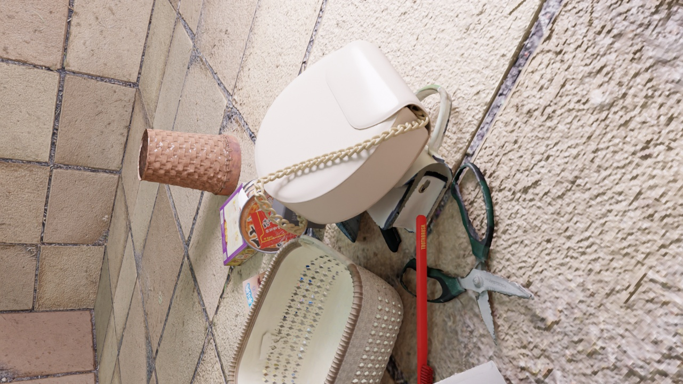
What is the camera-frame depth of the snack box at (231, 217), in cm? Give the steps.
Edge pixels: (234, 191), (240, 264)
Physical span parallel to the image plane ≈ 16.2 cm
Span in pixels = √((240 − 234)² + (264 − 191)²) = 73 px
Focal length ≈ 490 px
Depth = focal length × physical span / span in pixels = 490 × 16.2 / 73 = 108.7 cm
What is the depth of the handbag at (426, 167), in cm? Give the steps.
Edge pixels: (445, 89), (385, 230)
Physical span parallel to the image plane ≈ 19.2 cm
Span in pixels = √((445 − 385)² + (230 − 89)²) = 153 px
Depth = focal length × physical span / span in pixels = 490 × 19.2 / 153 = 61.5 cm
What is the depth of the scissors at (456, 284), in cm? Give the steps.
Edge pixels: (477, 166), (406, 291)
Physical span parallel to the image plane ≈ 16.2 cm
Span in pixels = √((477 − 406)² + (291 − 166)²) = 144 px
Depth = focal length × physical span / span in pixels = 490 × 16.2 / 144 = 55.1 cm
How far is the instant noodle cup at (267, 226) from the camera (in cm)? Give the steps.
Edge pixels: (242, 189), (300, 235)
Physical span parallel to the image plane ≈ 13.5 cm
Span in pixels = √((300 − 242)² + (235 − 189)²) = 74 px
Depth = focal length × physical span / span in pixels = 490 × 13.5 / 74 = 89.4 cm
